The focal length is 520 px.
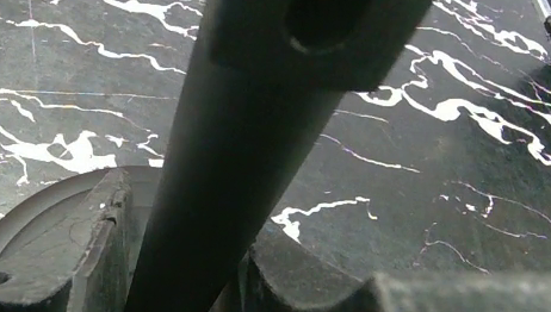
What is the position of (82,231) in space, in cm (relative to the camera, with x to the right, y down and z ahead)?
(-3.6, 1.4, 9.3)

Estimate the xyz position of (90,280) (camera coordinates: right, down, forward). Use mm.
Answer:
(-27, 18, 72)

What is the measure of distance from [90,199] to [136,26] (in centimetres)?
14.4

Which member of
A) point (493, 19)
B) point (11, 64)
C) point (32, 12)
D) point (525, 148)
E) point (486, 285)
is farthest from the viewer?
point (493, 19)

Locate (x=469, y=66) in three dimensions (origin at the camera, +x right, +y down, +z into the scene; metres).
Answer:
(0.118, -0.057, 0.342)

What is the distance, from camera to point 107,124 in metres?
0.20

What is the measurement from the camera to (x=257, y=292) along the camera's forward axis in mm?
74

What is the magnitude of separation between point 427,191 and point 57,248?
0.655 ft

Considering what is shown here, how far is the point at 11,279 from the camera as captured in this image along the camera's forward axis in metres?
0.07

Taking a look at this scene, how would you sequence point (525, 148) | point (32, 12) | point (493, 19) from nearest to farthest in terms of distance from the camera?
point (32, 12)
point (525, 148)
point (493, 19)

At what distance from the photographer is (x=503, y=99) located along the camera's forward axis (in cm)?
33.4

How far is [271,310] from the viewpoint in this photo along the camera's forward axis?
0.06 meters

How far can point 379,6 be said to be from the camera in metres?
0.04

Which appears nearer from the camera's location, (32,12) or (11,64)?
(11,64)

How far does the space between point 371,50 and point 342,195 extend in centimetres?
18.4

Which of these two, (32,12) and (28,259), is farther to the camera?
(32,12)

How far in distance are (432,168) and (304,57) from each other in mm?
230

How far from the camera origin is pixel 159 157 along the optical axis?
0.20 meters

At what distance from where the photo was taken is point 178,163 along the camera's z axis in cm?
6.5

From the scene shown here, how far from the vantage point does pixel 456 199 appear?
0.852 feet

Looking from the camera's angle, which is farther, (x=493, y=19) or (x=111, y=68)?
(x=493, y=19)

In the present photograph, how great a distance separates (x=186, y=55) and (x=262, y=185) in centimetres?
18.7

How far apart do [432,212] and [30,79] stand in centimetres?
18.3
